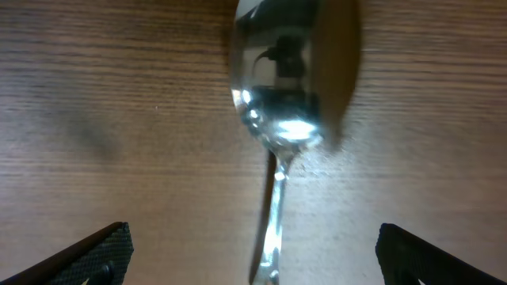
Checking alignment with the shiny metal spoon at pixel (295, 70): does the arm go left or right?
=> Right, that's it.
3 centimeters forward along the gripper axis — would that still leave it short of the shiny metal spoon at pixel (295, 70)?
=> no
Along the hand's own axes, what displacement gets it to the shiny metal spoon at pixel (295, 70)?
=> It's 1.5 centimeters right, 5.7 centimeters up and 1.6 centimeters forward.
